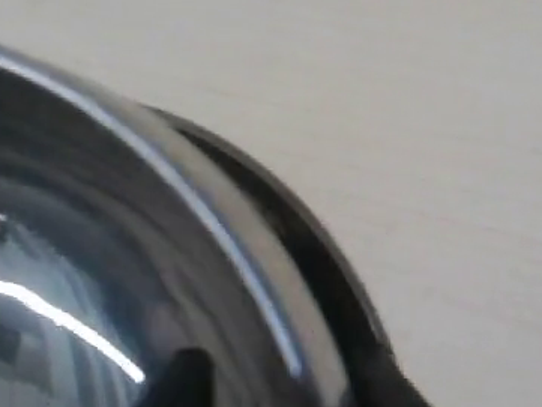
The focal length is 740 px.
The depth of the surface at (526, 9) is 19 cm.
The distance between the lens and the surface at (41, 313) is 14 cm.
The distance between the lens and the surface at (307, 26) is 20 cm.
